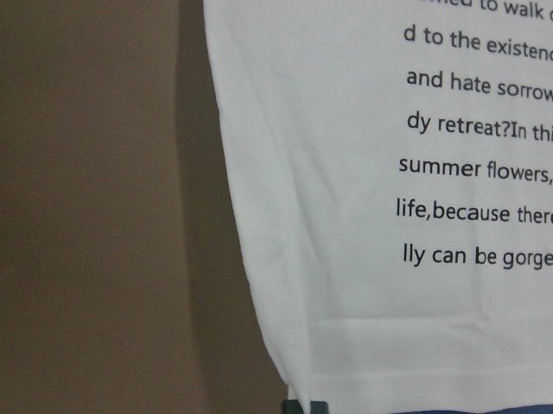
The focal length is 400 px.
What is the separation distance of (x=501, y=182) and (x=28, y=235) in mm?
231

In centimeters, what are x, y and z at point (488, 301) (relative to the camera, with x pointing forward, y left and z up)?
(20.9, -11.0, -4.8)

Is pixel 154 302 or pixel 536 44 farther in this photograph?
pixel 536 44

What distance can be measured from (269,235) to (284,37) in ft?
0.32

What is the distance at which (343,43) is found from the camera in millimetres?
199

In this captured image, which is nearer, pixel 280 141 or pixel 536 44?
pixel 280 141

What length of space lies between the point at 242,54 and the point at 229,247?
91 mm

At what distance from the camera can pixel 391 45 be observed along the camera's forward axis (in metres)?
0.20

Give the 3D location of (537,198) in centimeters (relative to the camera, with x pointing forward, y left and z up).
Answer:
(21.7, -14.1, 0.6)

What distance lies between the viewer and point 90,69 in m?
0.18

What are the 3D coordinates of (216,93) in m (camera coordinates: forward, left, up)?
(0.185, 0.028, 0.053)

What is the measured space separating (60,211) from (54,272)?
0.086 ft

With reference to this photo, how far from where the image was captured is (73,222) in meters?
0.18

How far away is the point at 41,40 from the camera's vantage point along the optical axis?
0.576 feet

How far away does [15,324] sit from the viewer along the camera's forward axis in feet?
0.56

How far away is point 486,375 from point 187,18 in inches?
9.13

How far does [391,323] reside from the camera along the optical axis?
200 mm

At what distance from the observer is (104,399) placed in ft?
0.58

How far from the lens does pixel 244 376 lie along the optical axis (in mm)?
188

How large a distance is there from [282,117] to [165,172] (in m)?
0.06
